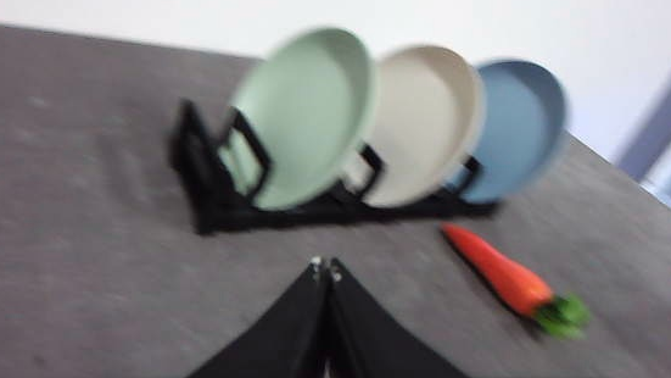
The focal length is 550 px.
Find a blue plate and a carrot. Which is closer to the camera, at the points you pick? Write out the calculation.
Blue plate: pixel (520, 139), depth ≈ 70.3 cm
Carrot: pixel (562, 316), depth ≈ 53.2 cm
Compare the depths: 53.2 < 70.3
Answer: carrot
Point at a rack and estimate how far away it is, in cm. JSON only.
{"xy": [223, 207], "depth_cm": 51.3}
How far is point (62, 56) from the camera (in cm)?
70.1
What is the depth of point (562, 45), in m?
1.242
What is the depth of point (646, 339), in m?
0.605
